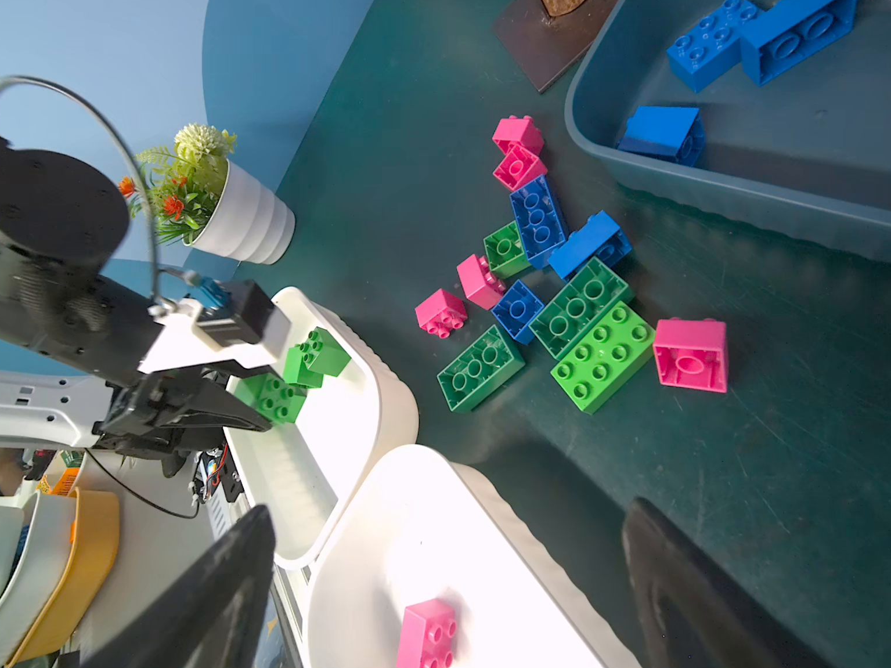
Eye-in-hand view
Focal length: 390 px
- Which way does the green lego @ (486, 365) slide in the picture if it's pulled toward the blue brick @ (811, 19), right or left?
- Right
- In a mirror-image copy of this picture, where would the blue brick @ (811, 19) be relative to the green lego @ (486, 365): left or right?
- Left
